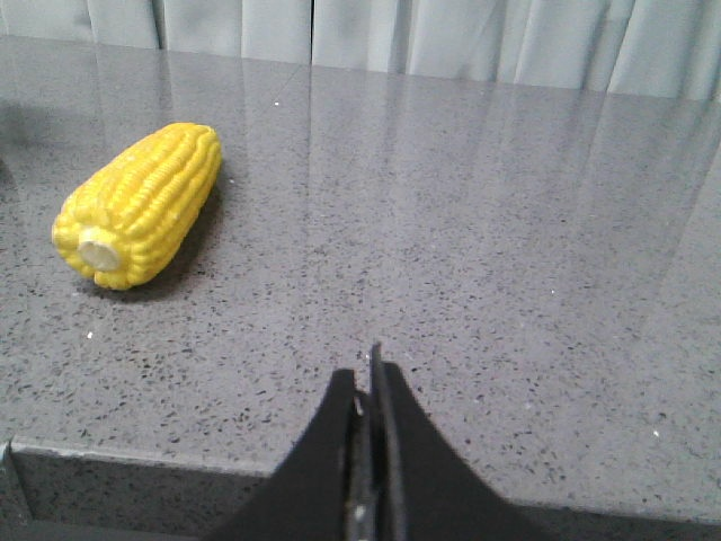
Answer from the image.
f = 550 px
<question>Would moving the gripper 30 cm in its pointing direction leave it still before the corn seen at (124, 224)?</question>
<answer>No</answer>
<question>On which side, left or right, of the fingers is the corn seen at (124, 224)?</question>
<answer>Left</answer>
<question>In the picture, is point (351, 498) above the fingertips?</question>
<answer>No</answer>
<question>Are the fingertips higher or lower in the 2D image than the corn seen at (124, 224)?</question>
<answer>Lower</answer>
